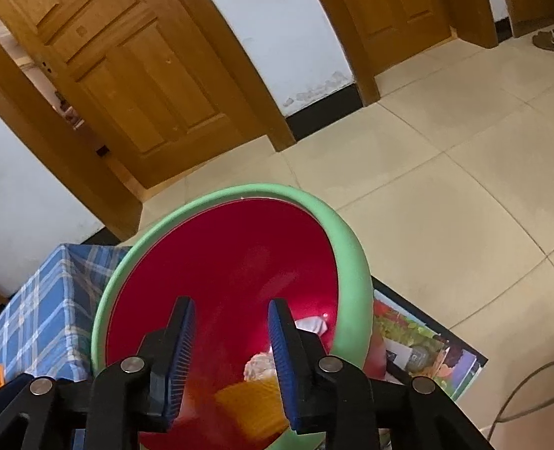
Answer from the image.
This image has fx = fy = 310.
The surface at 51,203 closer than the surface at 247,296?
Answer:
No.
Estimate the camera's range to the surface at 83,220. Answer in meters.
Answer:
1.32
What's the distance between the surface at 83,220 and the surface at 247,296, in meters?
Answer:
1.32
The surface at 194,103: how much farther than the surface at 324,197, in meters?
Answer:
0.31
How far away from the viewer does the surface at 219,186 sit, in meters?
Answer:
1.37
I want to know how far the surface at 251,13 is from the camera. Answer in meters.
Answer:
0.94
